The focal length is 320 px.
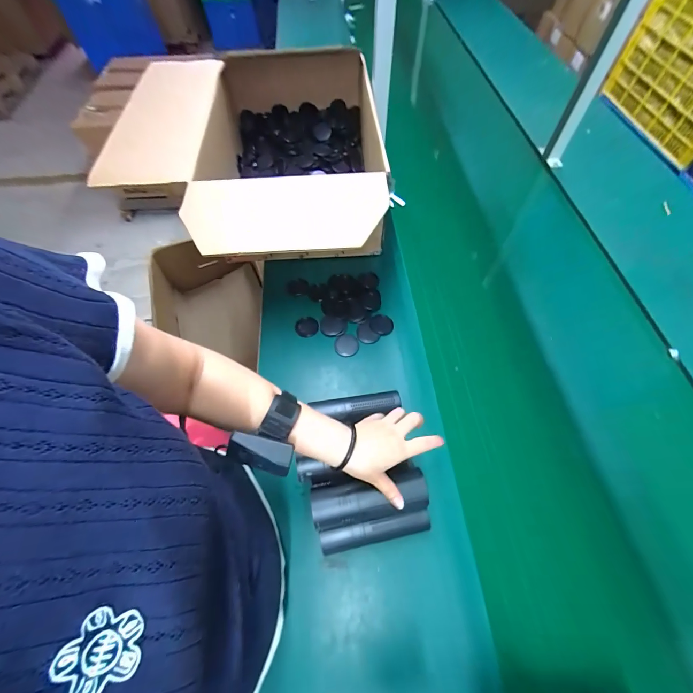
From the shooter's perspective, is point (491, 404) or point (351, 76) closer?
point (491, 404)

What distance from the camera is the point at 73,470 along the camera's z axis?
161 mm

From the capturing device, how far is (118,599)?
164 mm

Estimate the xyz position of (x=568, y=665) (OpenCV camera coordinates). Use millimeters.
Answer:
(303, 437, 435)

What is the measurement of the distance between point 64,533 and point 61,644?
0.149ft

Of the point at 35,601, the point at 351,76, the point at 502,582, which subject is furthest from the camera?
the point at 351,76

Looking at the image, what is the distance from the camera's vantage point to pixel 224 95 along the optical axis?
3.158 ft

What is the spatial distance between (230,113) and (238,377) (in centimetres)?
105.8

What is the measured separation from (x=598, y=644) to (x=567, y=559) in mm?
105

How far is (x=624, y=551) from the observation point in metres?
0.510

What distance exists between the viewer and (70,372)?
178 mm

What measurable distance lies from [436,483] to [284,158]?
94.7cm

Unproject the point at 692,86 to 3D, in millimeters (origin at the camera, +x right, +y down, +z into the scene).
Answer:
(1428, -1073, 1310)

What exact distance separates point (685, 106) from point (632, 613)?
1933 mm

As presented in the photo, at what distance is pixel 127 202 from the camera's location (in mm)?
1949

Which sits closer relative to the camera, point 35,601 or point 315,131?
point 35,601

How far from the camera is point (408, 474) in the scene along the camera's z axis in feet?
1.483

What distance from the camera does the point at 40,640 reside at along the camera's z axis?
13.7 centimetres

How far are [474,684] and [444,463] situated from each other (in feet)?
1.053

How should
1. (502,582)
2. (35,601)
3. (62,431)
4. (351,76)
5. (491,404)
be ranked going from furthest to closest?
1. (351,76)
2. (491,404)
3. (502,582)
4. (62,431)
5. (35,601)

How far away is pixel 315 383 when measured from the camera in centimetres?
66.3

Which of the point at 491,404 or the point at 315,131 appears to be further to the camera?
the point at 315,131

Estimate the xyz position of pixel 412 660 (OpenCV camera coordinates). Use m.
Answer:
(0.095, 0.449, 0.455)
